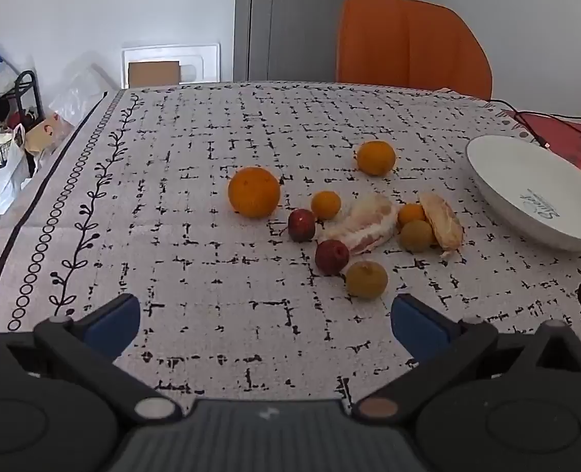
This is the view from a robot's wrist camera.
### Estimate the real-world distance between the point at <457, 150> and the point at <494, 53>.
103.8 cm

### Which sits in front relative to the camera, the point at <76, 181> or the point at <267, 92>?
the point at <76, 181>

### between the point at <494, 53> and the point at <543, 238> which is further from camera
the point at <494, 53>

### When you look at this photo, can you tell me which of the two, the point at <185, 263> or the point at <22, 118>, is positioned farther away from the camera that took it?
the point at <22, 118>

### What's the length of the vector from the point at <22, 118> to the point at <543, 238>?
189.1 cm

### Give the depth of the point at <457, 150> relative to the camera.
44.8 cm

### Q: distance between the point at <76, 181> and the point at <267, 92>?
32.0 cm

